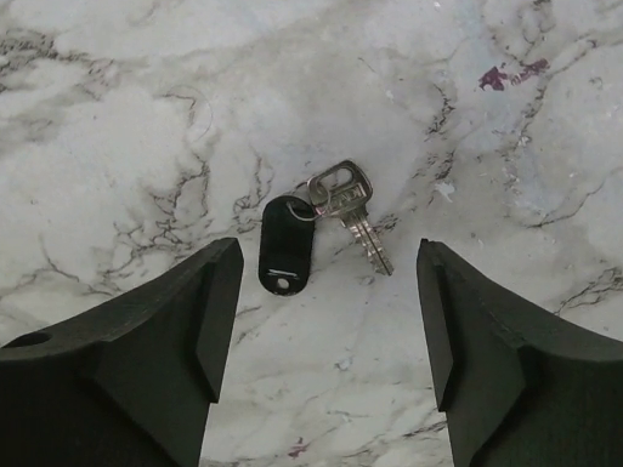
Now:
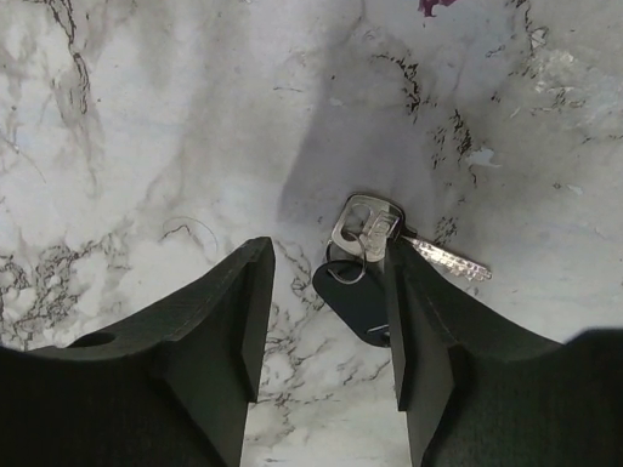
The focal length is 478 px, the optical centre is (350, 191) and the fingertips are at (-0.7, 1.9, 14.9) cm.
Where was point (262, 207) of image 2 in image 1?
[273, 127]
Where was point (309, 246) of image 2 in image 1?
[280, 178]
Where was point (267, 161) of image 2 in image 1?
[308, 99]
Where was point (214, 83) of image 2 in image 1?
[321, 23]
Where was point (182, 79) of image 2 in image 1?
[302, 4]
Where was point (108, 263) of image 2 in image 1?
[80, 82]
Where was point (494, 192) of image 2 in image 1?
[436, 216]
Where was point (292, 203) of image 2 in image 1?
[298, 138]
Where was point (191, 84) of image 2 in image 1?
[304, 11]
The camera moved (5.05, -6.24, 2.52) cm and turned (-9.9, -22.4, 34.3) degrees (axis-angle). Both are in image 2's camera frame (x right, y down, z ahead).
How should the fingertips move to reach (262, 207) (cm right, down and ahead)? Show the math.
In image 1: (273, 127)
Lens distortion: small
Without the rotation = (273, 127) rotated by (9.9, 22.4, -34.3) degrees = (403, 46)
Disparity in y = 46 - 207 = -161 px
Pixels from centre = 46 - 191 = -145 px
Depth = (focal length · move down - pixels from centre · move ahead) / disparity = (478 · (-6.24) - (-145) · 2.52) / (-161) = (-2982.72 - (-365.4)) / (-161) = -2617.32 / (-161) = 16.3 cm
Right of the camera = (x - centre x) · depth / focal length = (262 - 350) · 16.3 / 478 = -3.0 cm
Down from the camera = (y - centre y) · depth / focal length = (207 - 191) · 16.3 / 478 = 0.5 cm
From the fingertips = (right, down, depth) - fingertips = (-3.0, 0.5, 16.3) - (-0.7, 1.9, 14.9) = (-2.3, -1.4, 1.4) cm
Would the fingertips close on that exact spot? no
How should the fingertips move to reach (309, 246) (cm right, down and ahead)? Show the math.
In image 1: (280, 178)
Lens distortion: small
Without the rotation = (280, 178) rotated by (9.9, 22.4, -34.3) degrees = (439, 84)
Disparity in y = 84 - 246 = -162 px
Pixels from centre = 84 - 191 = -107 px
Depth = (focal length · move down - pixels from centre · move ahead) / disparity = (478 · (-6.24) - (-107) · 2.52) / (-162) = (-2982.72 - (-269.64)) / (-162) = -2713.08 / (-162) = 16.7 cm
Right of the camera = (x - centre x) · depth / focal length = (309 - 350) · 16.7 / 478 = -1.4 cm
Down from the camera = (y - centre y) · depth / focal length = (246 - 191) · 16.7 / 478 = 1.9 cm
From the fingertips = (right, down, depth) - fingertips = (-1.4, 1.9, 16.7) - (-0.7, 1.9, 14.9) = (-0.7, 0.0, 1.8) cm
Would the fingertips close on that exact spot? maybe
